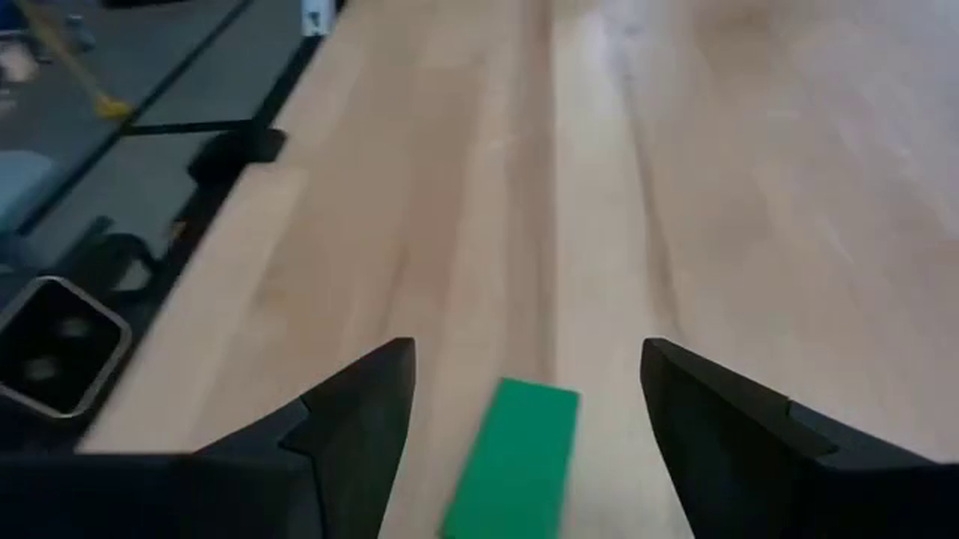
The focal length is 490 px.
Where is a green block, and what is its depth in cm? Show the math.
Location: (507, 500)
Opposite edges: (469, 457), (565, 472)
Size in the image = sqrt((565 - 469)^2 + (472 - 457)^2) = 97 px
True size ≈ 3.0 cm
Depth = focal length * true size / size in the image = 490 * 3.0 / 97 = 15.2 cm
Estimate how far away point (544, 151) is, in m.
0.261
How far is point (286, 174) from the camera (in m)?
0.277
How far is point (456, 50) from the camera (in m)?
0.345
